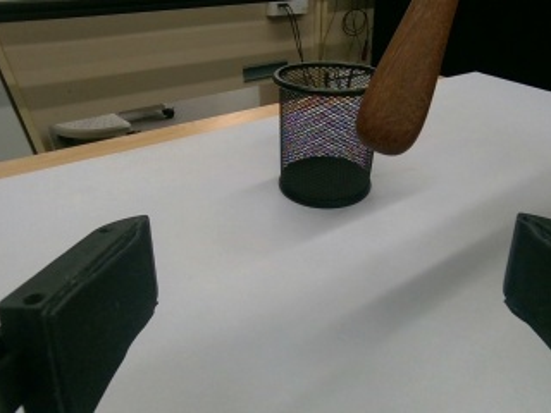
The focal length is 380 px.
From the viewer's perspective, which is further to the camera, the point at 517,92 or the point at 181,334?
the point at 517,92

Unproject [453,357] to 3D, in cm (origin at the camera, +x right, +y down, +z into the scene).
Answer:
(9.3, 7.8, 19.0)

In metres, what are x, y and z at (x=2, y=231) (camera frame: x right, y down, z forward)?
(-0.211, 0.019, 0.296)

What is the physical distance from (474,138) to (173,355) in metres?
0.385

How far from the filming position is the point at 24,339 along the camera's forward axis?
5.8cm

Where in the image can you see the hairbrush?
(402, 78)

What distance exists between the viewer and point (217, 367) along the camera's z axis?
0.629 feet

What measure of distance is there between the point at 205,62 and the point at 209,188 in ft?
3.903

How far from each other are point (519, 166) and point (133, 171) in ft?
1.246

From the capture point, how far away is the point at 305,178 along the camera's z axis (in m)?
0.303

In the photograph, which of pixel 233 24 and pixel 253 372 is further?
pixel 233 24

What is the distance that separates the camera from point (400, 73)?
163 mm

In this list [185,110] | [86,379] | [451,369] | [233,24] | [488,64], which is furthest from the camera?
[185,110]

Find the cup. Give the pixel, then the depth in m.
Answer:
(326, 141), 0.280 m

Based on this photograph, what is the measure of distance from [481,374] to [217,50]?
141.1 centimetres

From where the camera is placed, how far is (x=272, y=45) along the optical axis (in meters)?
1.473

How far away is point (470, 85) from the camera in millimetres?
578

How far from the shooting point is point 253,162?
38.0 centimetres

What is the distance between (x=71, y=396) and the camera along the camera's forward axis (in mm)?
63
